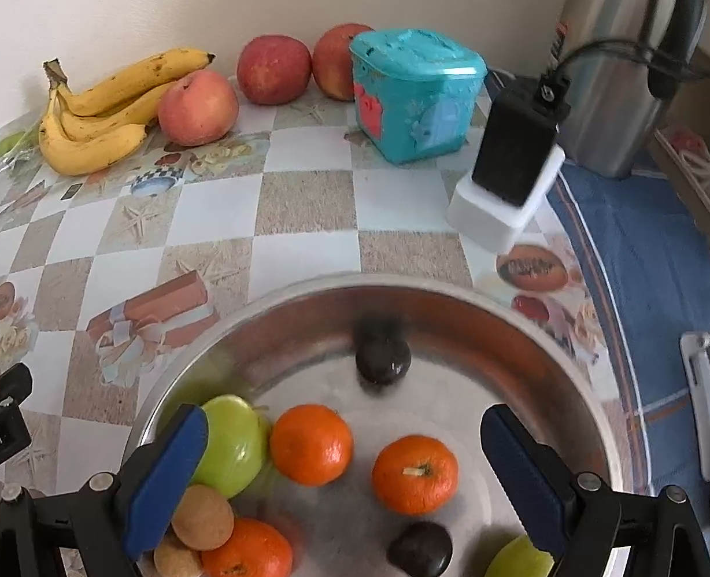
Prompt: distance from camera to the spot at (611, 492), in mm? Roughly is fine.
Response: around 57 mm

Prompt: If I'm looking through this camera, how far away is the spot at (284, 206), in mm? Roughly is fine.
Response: around 233 mm

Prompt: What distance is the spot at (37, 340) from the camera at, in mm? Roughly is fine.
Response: around 186 mm

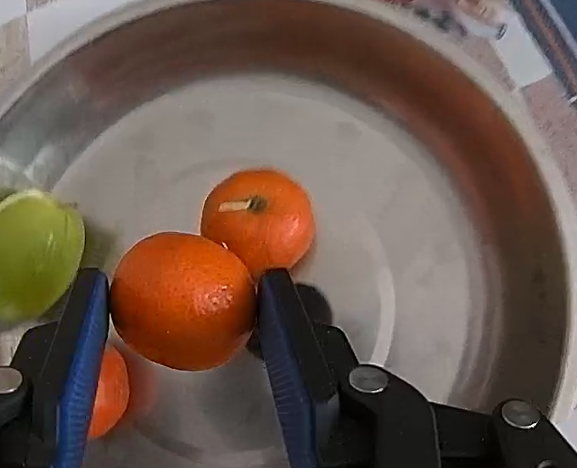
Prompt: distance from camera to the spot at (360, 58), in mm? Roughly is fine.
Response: around 183 mm

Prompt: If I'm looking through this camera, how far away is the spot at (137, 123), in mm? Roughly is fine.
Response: around 200 mm

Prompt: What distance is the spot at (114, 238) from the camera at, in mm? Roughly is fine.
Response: around 194 mm

